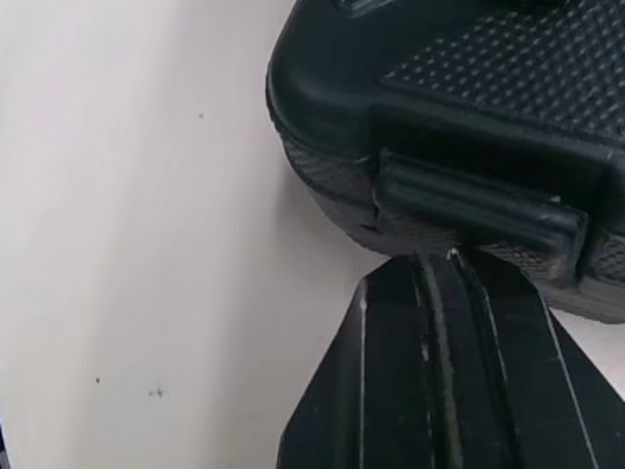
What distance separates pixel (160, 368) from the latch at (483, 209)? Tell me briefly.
Roughly 7.8 cm in a straight line.

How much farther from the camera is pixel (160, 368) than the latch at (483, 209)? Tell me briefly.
Just about 5.2 cm.

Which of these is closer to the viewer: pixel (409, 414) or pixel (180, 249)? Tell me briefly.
Looks like pixel (409, 414).

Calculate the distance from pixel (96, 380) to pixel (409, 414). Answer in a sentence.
I get 9.2 cm.

